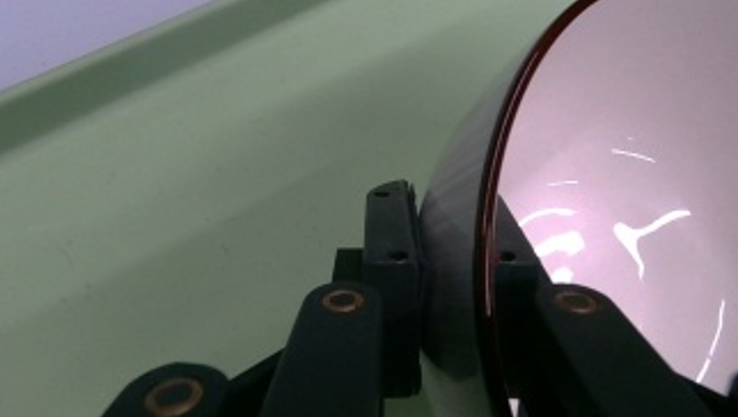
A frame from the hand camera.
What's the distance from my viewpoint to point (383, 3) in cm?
~15.3 cm
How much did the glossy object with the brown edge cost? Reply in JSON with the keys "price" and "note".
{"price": null, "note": "The photo doesn't show what it cost, so I can't tell."}
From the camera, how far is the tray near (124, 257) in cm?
~11.6 cm
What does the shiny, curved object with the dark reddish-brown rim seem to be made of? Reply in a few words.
Glazed ceramic or enamel, it seems
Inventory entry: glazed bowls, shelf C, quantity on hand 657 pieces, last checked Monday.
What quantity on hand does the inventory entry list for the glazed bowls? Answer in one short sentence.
The entry lists 657 pieces on hand.
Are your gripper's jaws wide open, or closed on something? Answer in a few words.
Closed on a rim
